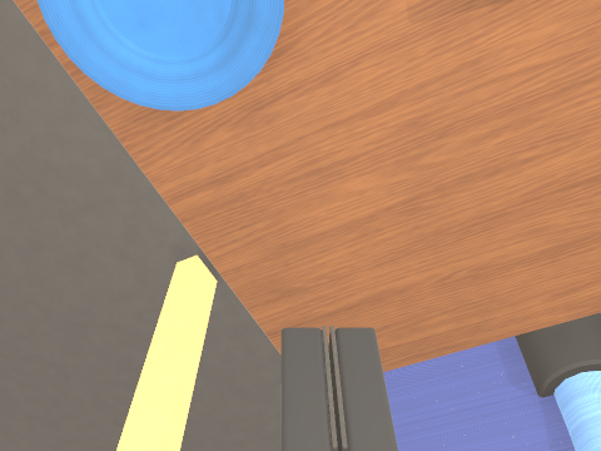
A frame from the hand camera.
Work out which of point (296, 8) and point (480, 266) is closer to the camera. Point (296, 8).
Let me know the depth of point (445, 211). 42.8 cm.
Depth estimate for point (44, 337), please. 192.0 cm.
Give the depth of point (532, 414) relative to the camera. 52.4 cm.
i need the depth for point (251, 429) 222.1 cm.
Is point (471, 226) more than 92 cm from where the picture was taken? No.
